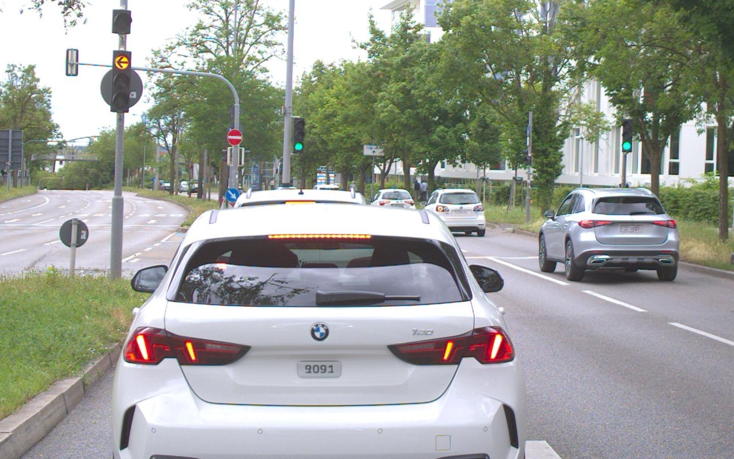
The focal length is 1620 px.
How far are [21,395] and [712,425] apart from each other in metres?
4.57

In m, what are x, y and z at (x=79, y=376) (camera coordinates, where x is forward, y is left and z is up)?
(12.13, 2.16, -1.10)

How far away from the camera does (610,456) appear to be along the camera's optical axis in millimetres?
9649

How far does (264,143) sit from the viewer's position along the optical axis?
6554 centimetres

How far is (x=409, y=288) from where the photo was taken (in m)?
6.59

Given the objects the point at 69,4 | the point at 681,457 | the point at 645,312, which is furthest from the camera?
the point at 645,312

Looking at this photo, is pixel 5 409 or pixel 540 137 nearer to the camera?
pixel 5 409

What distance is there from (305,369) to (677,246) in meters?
21.1

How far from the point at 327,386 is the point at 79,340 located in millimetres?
7532

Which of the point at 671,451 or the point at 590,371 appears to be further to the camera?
the point at 590,371

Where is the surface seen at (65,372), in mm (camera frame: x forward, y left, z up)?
(11916, 2222, -1047)

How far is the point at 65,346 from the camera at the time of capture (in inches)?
512

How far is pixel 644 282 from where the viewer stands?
27834mm

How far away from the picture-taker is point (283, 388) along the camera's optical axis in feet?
21.6

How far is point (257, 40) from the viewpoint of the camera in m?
75.7

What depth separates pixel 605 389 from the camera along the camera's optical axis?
13.0m

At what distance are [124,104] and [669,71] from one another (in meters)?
19.0

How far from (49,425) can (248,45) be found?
64.2m

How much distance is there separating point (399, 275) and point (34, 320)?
9.43 meters

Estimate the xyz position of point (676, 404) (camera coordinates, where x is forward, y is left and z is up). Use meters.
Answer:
(12.08, -2.30, -1.30)

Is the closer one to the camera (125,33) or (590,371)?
(590,371)

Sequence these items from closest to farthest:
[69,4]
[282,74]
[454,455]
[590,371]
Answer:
[454,455]
[590,371]
[69,4]
[282,74]

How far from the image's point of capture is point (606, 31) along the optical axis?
3875cm
